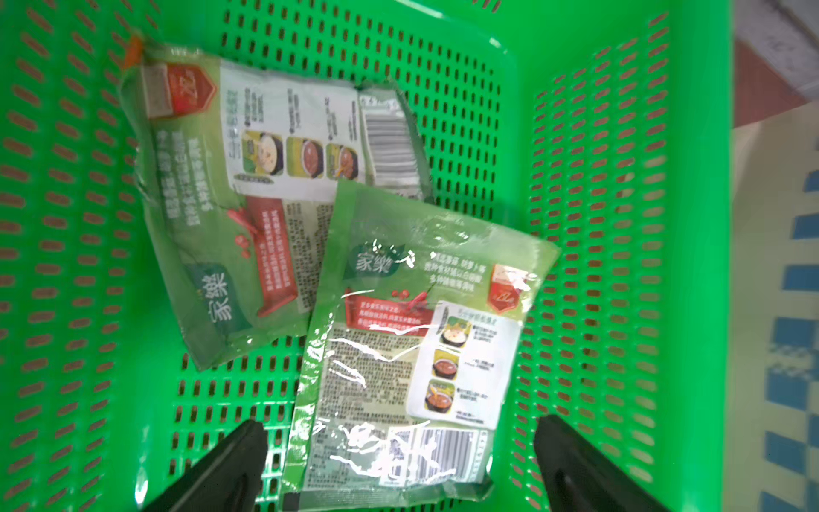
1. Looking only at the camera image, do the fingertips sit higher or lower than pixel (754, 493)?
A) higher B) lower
A
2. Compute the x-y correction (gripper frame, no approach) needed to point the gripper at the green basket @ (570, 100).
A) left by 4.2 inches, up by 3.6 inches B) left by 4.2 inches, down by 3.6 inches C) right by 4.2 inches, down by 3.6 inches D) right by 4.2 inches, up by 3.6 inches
D
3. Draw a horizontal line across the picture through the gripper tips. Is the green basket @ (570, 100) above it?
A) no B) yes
B
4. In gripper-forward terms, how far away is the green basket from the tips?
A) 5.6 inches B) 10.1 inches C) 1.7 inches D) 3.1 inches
A
